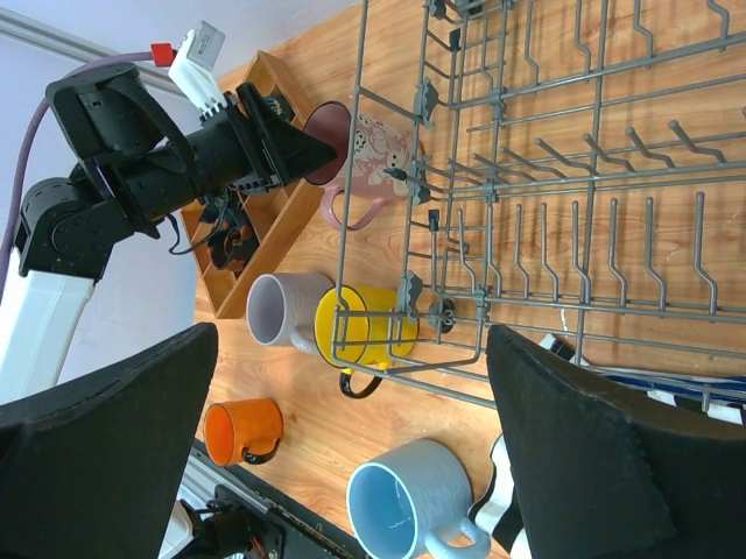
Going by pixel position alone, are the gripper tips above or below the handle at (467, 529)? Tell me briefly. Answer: In the image, the gripper tips are above the handle at (467, 529).
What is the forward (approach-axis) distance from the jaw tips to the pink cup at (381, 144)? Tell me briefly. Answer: 13 inches in the pointing direction.
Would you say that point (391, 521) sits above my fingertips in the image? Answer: No.
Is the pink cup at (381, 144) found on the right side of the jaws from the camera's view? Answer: yes
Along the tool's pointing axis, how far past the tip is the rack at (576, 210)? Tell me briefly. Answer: 8 inches from the fingertips.
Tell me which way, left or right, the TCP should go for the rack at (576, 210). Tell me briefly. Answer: Right, judging by the image.
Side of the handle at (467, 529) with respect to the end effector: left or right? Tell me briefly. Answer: Right!
